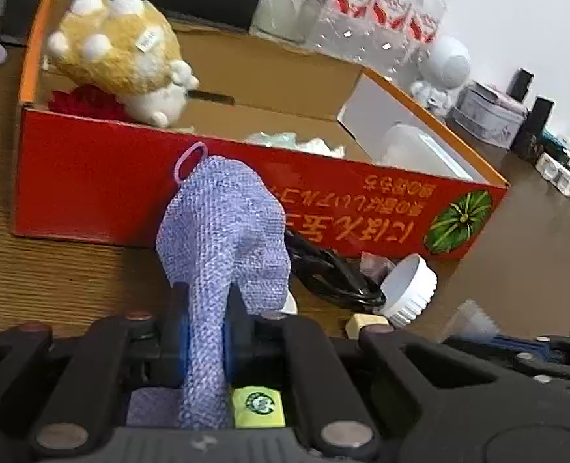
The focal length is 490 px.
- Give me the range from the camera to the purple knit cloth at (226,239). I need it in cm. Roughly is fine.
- ~14 cm
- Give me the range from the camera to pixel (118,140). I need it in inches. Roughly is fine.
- ~8 in
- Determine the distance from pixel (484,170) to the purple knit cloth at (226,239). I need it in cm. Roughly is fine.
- ~28 cm
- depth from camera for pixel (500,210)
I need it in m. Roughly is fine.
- ~0.51 m
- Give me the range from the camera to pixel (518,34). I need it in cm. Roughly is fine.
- ~74 cm
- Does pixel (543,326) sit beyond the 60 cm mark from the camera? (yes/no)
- no
